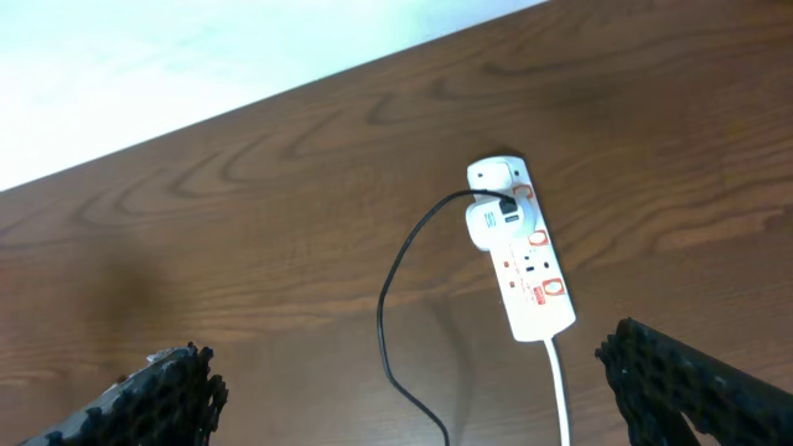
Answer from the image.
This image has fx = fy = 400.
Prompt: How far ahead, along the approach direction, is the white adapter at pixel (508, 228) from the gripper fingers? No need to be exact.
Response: 30cm.

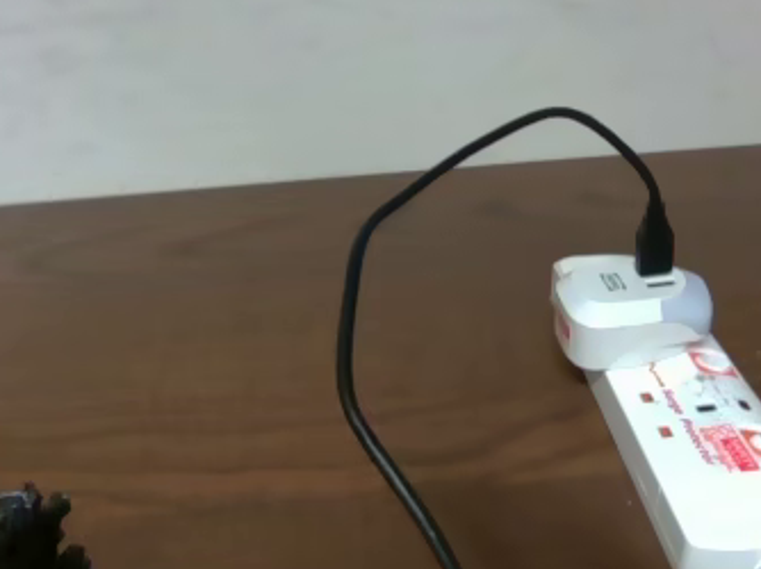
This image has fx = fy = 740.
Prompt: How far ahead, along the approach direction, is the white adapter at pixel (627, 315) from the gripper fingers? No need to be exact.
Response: 23cm.

